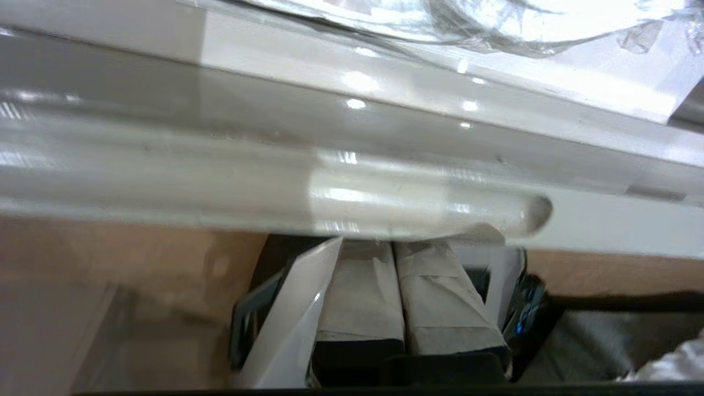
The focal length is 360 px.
> From the camera, how far is the surface at <524, 319>?
42.5 inches.
> Please report the distance between the lens and the surface at <54, 350>.
22.8 inches.
> the depth at the surface at <192, 328>?
33.4 inches.
> Can you tell how far the surface at <63, 380> is from the camera?
21.4 inches.
> I need to know which is nearer the camera, the surface at <671, 285> or the surface at <240, 269>.
The surface at <240, 269>.
> Where along the depth axis is the surface at <152, 263>, counting from the camera?
29.3 inches.
